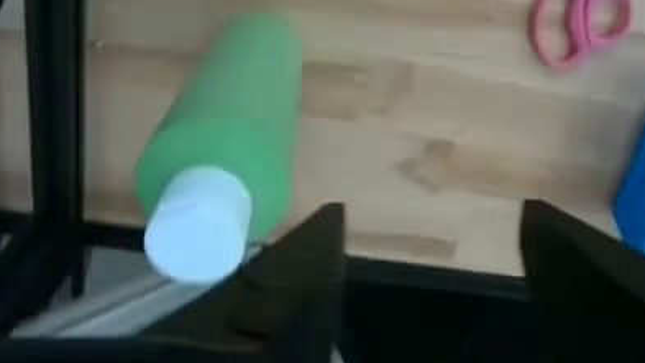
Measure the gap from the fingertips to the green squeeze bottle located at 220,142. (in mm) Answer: 84
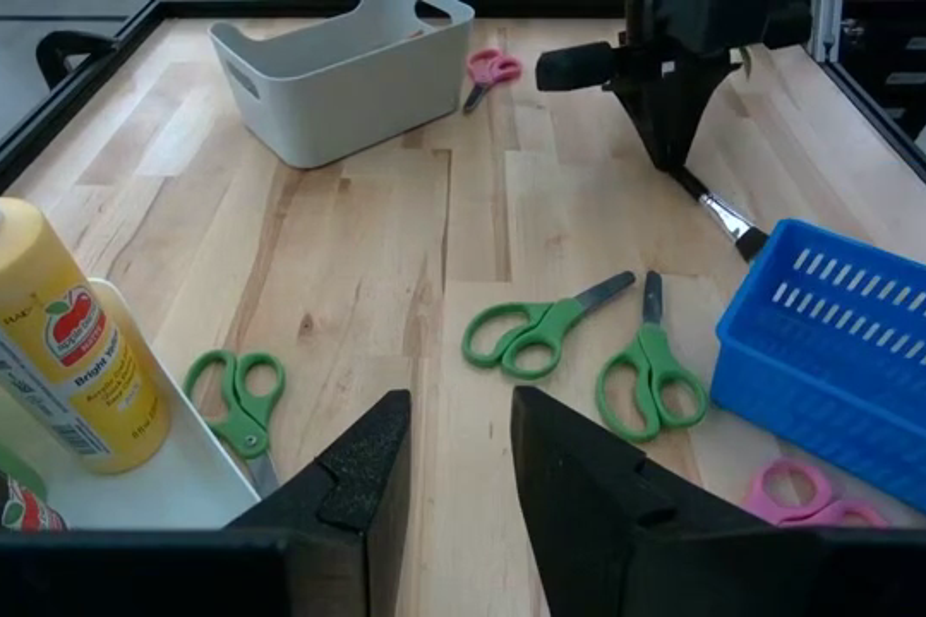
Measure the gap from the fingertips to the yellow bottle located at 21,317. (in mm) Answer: 169
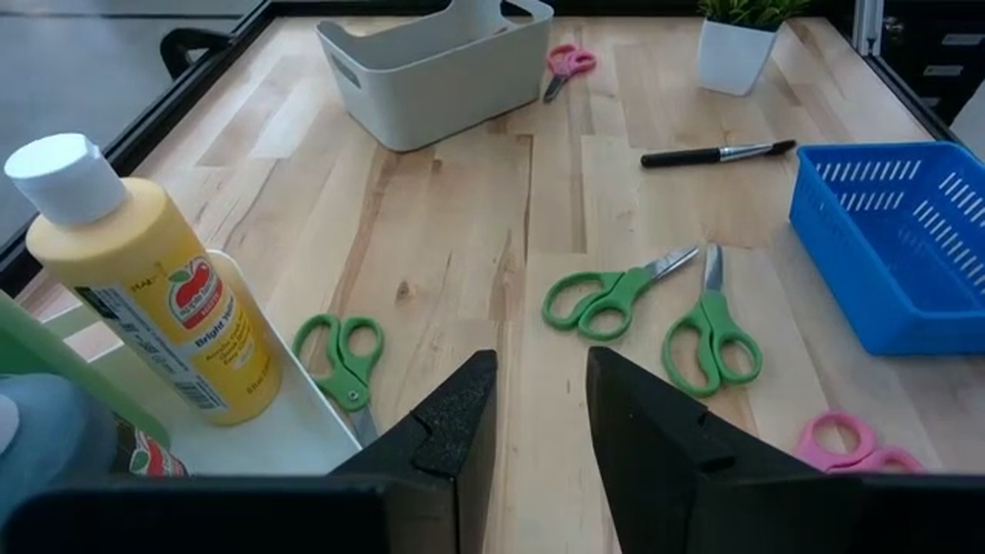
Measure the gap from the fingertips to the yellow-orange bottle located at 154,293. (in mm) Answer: 171
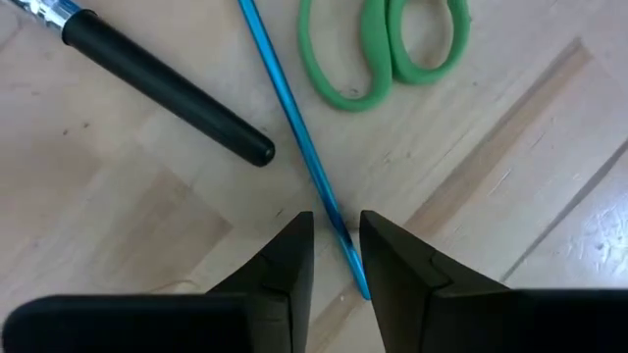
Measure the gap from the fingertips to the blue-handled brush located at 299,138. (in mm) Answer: 34
